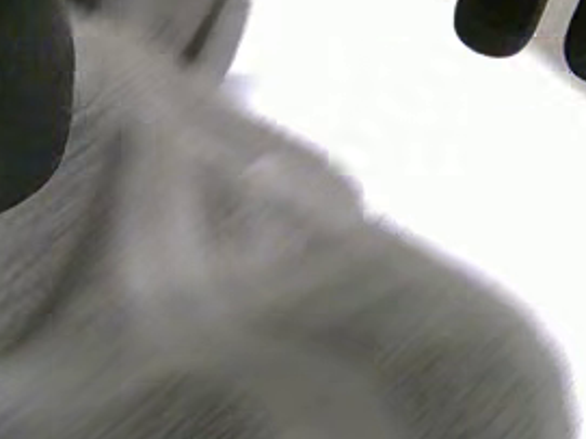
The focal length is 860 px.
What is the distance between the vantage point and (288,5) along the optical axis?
0.589m

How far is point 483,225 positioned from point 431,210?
33 millimetres

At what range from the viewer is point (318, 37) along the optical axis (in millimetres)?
568

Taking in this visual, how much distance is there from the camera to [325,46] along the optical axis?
0.563 metres

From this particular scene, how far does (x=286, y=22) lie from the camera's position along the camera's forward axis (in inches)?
22.30

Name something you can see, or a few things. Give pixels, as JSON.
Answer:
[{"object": "towel", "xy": [68, 360]}]

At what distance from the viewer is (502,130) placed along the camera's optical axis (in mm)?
566

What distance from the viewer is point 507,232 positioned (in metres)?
0.480

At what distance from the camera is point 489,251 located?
460 millimetres

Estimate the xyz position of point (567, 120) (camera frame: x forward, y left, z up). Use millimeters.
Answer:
(622, -204, 74)

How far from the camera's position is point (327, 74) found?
0.535m

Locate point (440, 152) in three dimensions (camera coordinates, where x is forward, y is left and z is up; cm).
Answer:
(51.7, -9.0, 4.1)
